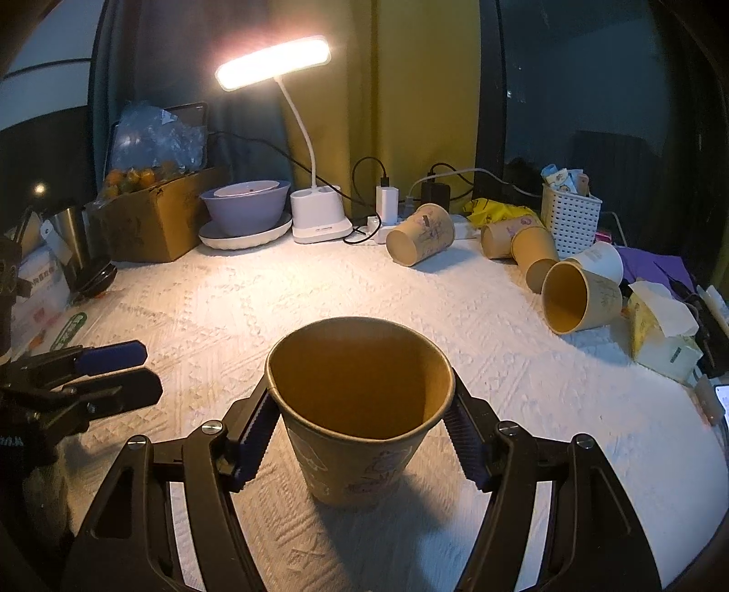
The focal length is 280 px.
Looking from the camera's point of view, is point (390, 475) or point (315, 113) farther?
point (315, 113)

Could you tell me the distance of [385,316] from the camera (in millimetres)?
273

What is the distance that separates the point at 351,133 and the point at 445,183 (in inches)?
7.33

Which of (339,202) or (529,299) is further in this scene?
(339,202)

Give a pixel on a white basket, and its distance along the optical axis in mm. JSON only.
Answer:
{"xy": [570, 219], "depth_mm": 359}

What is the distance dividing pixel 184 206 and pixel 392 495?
19.57 inches

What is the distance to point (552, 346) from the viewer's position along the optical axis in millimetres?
220

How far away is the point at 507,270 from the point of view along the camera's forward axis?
0.361m

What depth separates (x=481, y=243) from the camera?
40.9 centimetres

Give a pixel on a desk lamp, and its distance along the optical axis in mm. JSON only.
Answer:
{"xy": [315, 219], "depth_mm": 474}

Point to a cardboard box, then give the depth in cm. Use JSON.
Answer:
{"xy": [155, 219], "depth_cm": 34.2}

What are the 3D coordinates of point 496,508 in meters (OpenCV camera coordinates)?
(0.030, 0.047, 0.043)

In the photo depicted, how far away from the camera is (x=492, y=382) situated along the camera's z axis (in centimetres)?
19.3

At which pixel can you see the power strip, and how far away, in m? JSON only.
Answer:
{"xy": [463, 228], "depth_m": 0.457}

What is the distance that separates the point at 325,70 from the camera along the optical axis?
340 millimetres

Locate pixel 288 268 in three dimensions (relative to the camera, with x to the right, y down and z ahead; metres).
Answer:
(-0.098, -0.039, 0.367)

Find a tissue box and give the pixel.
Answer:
(661, 333)

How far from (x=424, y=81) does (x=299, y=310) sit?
0.416 meters

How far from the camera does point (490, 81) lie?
1.239 feet

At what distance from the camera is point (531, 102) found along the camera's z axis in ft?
1.304

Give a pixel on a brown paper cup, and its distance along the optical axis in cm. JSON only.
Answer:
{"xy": [360, 419], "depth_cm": 13.8}

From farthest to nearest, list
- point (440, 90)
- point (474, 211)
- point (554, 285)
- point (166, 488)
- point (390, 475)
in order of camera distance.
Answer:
point (474, 211), point (440, 90), point (554, 285), point (390, 475), point (166, 488)

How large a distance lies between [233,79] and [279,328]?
0.333 m
